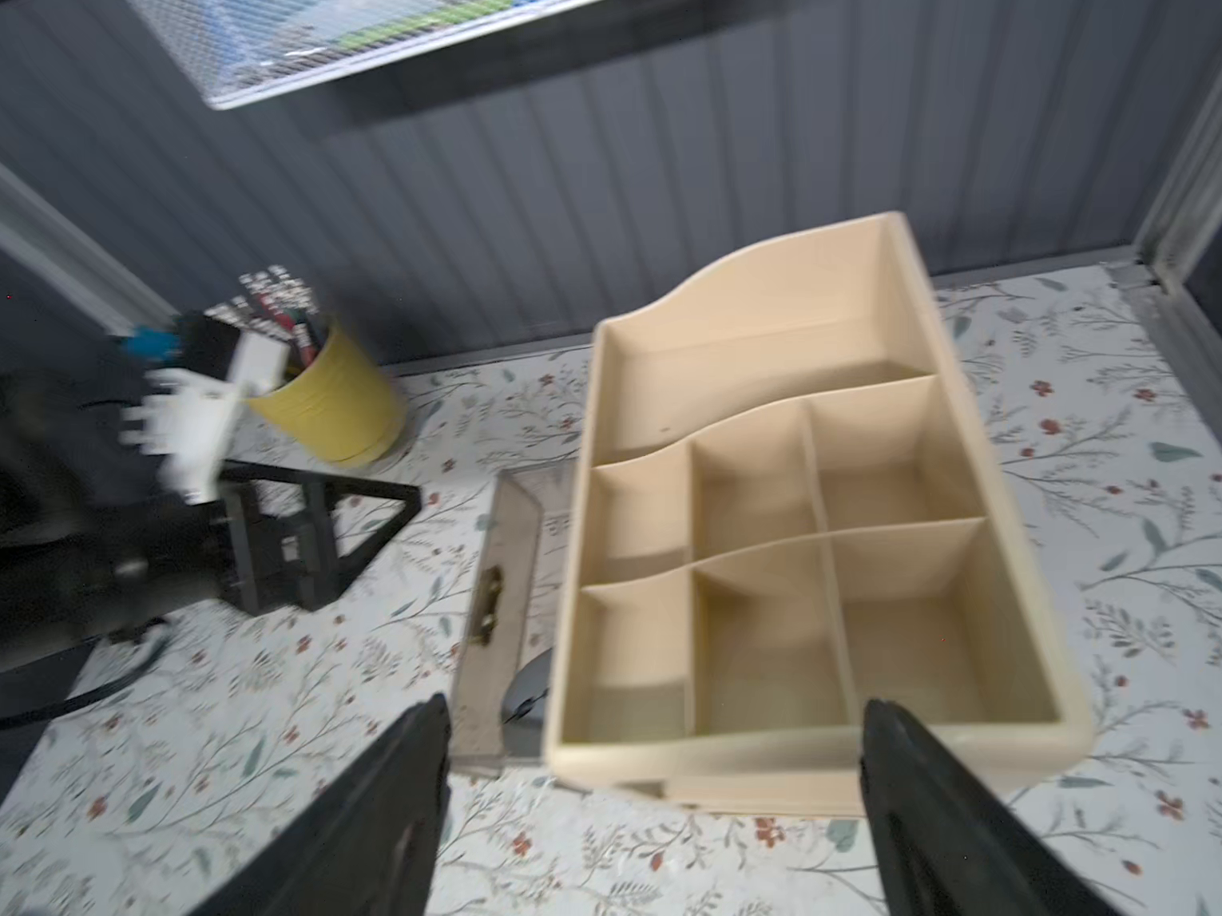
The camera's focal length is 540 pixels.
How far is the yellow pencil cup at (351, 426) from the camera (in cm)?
56.8
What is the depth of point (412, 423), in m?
0.659
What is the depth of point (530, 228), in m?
0.591
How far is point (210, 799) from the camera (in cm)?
47.3
